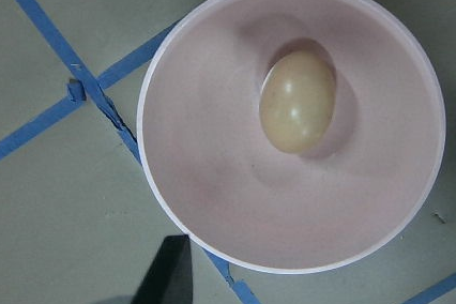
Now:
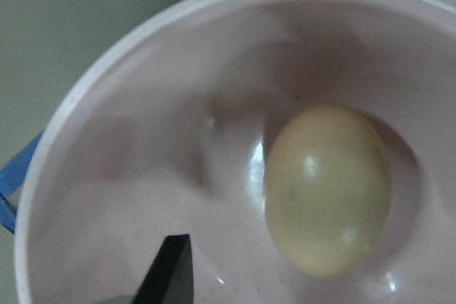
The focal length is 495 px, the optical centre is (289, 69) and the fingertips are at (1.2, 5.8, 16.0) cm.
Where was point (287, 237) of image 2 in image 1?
[270, 126]
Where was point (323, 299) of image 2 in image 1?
[290, 176]
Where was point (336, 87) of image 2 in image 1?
[313, 45]
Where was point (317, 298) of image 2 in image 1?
[287, 175]
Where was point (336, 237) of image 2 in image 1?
[298, 130]
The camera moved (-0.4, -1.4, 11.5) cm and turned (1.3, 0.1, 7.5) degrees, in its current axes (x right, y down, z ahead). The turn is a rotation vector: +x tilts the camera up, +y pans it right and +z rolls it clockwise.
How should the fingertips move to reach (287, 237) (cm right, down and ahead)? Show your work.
Same point in image 1: (270, 126)
Lens distortion: small
Without the rotation = (270, 126) rotated by (-1.3, -0.1, -7.5) degrees = (277, 139)
Parallax in y = 139 - 237 = -98 px
Pixels from centre = 139 - 69 = 70 px
Depth = (focal length * move down - pixels from centre * move ahead) / parallax = (495 * (-1.4) - 70 * 11.5) / (-98) = (-693 - 805) / (-98) = -1498 / (-98) = 15.3 cm
Right of the camera = (x - centre x) * depth / focal length = (287 - 289) * 15.3 / 495 = -0.1 cm
Down from the camera = (y - centre y) * depth / focal length = (237 - 69) * 15.3 / 495 = 5.2 cm
Offset = (right, down, depth) - fingertips = (-0.1, 5.2, 15.3) - (1.2, 5.8, 16.0) = (-1.3, -0.6, -0.7) cm
Between the fingers? yes
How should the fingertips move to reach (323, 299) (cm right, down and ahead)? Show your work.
Same point in image 1: (290, 176)
Lens distortion: small
Without the rotation = (290, 176) rotated by (-1.3, -0.1, -7.5) degrees = (304, 187)
Parallax in y = 187 - 299 = -112 px
Pixels from centre = 187 - 69 = 118 px
Depth = (focal length * move down - pixels from centre * move ahead) / parallax = (495 * (-1.4) - 118 * 11.5) / (-112) = (-693 - 1357) / (-112) = -2050 / (-112) = 18.3 cm
Right of the camera = (x - centre x) * depth / focal length = (323 - 289) * 18.3 / 495 = 1.3 cm
Down from the camera = (y - centre y) * depth / focal length = (299 - 69) * 18.3 / 495 = 8.5 cm
Offset = (right, down, depth) - fingertips = (1.3, 8.5, 18.3) - (1.2, 5.8, 16.0) = (0.1, 2.7, 2.3) cm
Between the fingers? no
